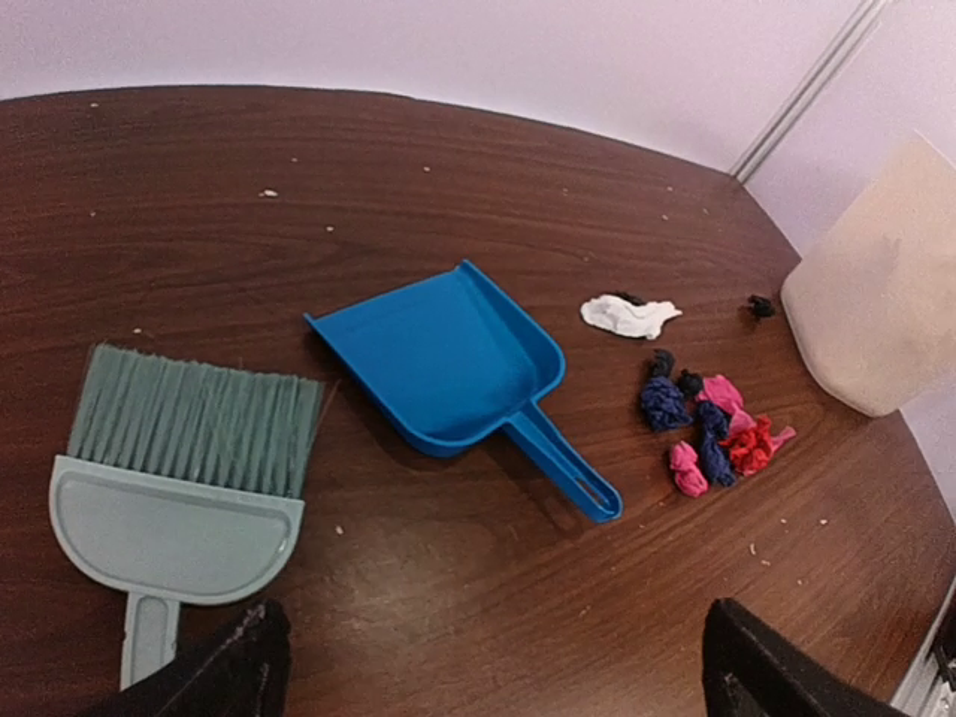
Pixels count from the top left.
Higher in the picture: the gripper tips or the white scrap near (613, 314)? the white scrap near (613, 314)
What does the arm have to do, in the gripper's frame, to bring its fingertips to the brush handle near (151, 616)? 13.8 cm to the left, 6.6 cm down, 3.6 cm forward
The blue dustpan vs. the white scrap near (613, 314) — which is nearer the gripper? the blue dustpan
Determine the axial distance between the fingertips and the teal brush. 8.1 cm
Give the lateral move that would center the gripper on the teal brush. 13.8 cm to the left
